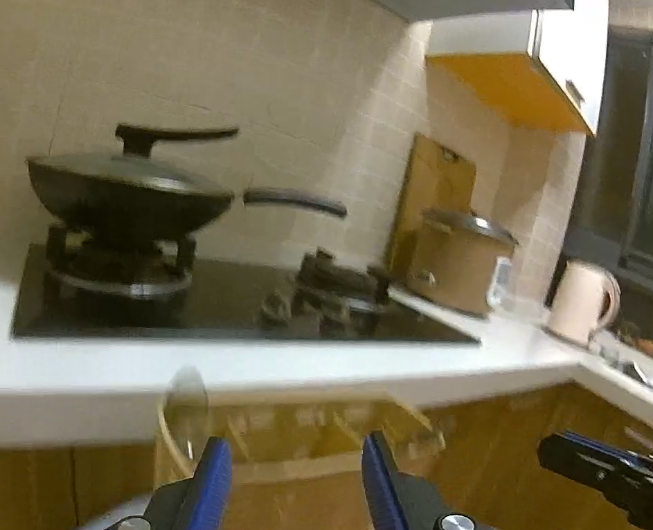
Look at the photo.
Depth to the beige tiled wall near (174, 43), please. Give it in millimeters. -> 767
Is it the case that the surface at (103, 412) lies farther from the camera than the orange-bottomed wall cupboard near (514, 85)? -> Nope
Tell me the distance from the camera to the surface at (77, 46). Give it in millimeters. -> 650
Distance of the surface at (74, 90) from the lens? Give it in millimeters. -> 674
Is the surface at (362, 202) set back farther from the camera than the surface at (342, 467)? -> Yep
At what distance from the camera does the surface at (541, 266) appear? Give it in millimeters. -> 1481
